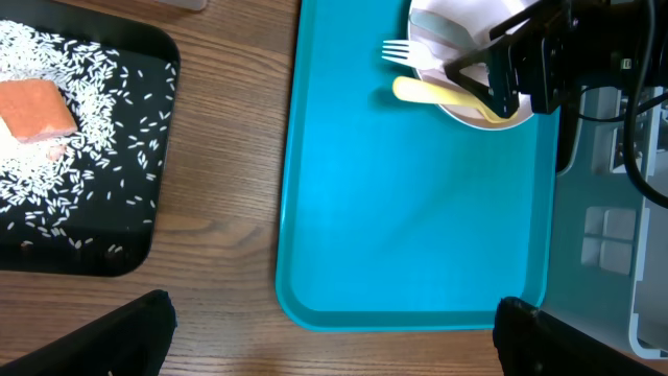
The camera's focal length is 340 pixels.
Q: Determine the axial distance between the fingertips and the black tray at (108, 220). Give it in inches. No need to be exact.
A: Approximately 6 in
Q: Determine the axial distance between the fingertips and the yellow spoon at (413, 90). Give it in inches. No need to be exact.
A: Approximately 10 in
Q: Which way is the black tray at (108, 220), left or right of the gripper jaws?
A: Left
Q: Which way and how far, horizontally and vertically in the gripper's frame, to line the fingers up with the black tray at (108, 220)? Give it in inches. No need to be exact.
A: Left: 7 in; down: 3 in
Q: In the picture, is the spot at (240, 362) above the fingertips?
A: No
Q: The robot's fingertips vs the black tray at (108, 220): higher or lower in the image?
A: Lower
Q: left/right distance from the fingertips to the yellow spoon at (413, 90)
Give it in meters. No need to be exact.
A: Right: 0.07 m
